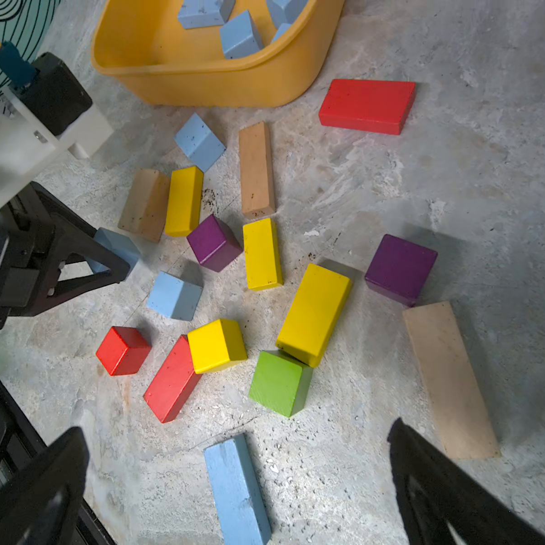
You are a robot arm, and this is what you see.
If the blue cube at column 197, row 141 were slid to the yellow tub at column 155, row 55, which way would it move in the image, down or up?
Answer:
up
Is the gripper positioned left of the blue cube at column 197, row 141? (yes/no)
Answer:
no
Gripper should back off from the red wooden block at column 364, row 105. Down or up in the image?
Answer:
down
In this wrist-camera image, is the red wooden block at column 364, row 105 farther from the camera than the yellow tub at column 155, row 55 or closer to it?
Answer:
closer
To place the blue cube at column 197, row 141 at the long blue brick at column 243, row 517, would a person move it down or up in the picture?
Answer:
down
